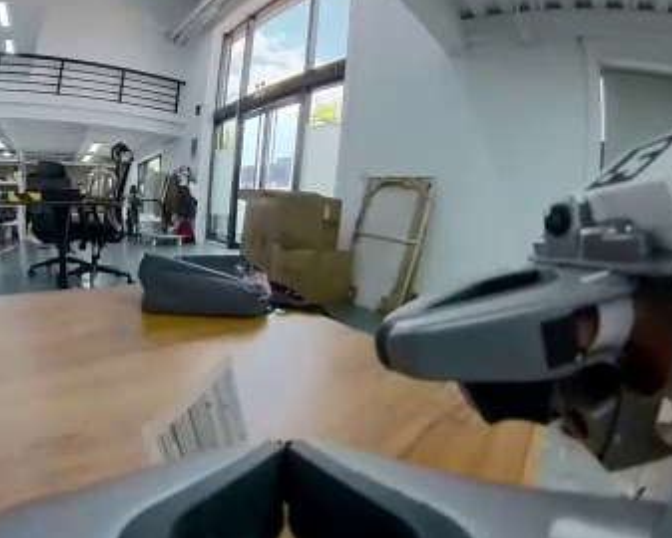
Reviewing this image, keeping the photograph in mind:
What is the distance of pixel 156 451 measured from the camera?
0.122m

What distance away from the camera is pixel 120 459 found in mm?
212

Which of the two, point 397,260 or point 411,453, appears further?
point 397,260

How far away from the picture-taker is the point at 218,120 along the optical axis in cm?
506.3

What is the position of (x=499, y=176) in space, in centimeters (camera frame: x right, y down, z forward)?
(130.8, -73.7, 230.4)

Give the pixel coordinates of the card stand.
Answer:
(206, 417)

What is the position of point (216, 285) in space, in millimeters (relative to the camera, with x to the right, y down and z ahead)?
(-267, 36, 639)

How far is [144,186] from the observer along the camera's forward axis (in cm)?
561.0

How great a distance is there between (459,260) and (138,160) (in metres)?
6.714

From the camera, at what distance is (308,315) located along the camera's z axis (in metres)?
0.760

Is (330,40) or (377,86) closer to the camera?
(377,86)

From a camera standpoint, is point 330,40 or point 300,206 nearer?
point 300,206

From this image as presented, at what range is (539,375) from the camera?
10.5 centimetres

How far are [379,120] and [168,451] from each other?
3.250 meters

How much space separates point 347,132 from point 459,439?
3266 mm

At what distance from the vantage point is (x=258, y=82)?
4482 millimetres

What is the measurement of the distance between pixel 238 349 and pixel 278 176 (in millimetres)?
4204

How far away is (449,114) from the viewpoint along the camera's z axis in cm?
250.6
